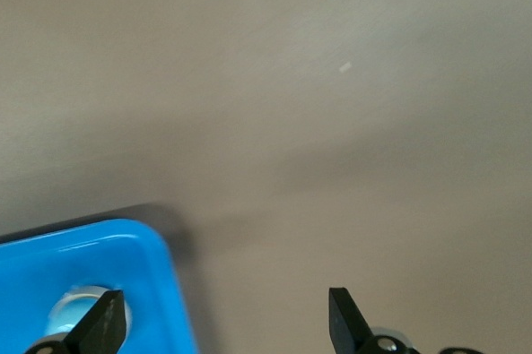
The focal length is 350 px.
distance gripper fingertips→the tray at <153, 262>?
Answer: Around 5 inches to the tray at <153, 262>.
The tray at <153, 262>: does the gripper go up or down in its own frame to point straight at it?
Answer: The gripper should go down.
